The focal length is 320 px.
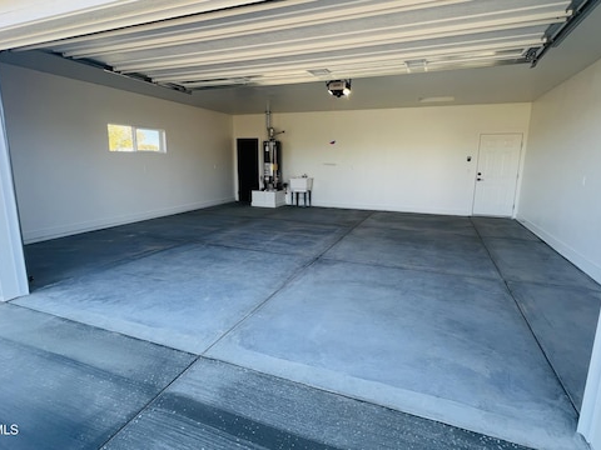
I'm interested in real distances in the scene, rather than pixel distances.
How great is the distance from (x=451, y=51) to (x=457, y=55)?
0.21 meters

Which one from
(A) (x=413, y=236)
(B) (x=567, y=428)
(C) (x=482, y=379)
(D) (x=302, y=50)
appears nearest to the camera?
(B) (x=567, y=428)

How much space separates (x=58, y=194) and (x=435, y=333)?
20.7 ft

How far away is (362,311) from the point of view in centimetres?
294

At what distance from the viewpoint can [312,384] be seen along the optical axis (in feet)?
6.52

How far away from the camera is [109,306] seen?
308 cm

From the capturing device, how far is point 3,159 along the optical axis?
313 cm

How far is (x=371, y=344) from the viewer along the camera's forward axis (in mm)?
2417

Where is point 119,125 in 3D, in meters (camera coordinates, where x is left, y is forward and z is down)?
(3.65, 6.66, -2.02)

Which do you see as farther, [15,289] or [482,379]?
[15,289]

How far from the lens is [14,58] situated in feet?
14.9

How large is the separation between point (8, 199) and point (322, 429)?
3.55m

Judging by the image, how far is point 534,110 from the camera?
6.94 meters

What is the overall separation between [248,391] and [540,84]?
6781 mm

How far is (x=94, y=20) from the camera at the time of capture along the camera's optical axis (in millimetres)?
2490

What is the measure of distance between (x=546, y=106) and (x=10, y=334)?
852cm

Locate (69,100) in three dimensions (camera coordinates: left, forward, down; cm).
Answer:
(400, 574, -217)

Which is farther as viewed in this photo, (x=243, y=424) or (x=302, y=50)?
(x=302, y=50)

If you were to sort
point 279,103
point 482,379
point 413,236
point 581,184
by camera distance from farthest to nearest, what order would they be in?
point 279,103 → point 413,236 → point 581,184 → point 482,379

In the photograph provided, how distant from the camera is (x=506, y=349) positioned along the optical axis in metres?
2.31

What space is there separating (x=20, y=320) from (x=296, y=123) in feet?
25.9

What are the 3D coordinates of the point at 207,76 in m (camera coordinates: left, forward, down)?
(1.41, 4.95, -2.27)

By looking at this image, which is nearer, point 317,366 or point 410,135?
point 317,366
